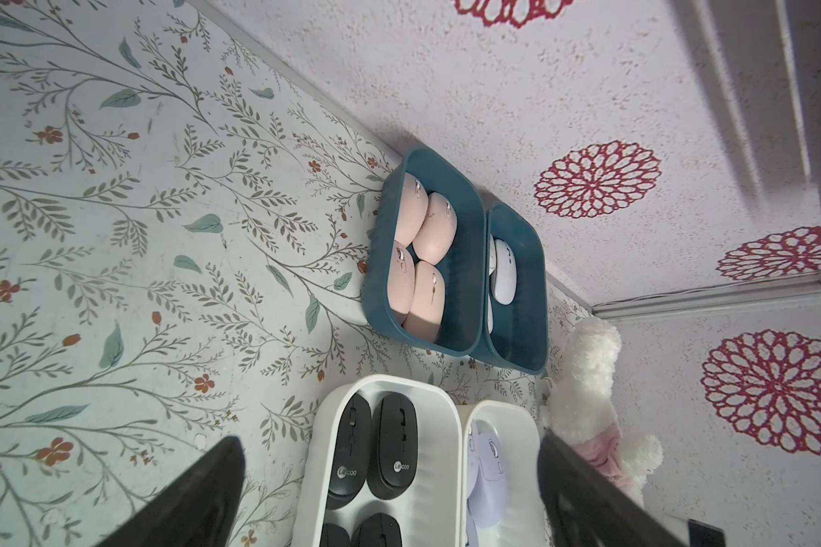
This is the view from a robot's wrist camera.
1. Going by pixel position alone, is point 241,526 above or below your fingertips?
below
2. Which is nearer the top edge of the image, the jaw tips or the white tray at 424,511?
the jaw tips
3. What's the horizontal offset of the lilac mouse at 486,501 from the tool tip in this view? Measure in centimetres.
11.7 centimetres to the right
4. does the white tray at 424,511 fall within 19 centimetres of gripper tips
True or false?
false
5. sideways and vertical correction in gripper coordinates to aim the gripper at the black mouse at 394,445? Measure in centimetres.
0.2 centimetres to the left; 21.0 centimetres down
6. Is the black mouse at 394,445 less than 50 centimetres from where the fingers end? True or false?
true
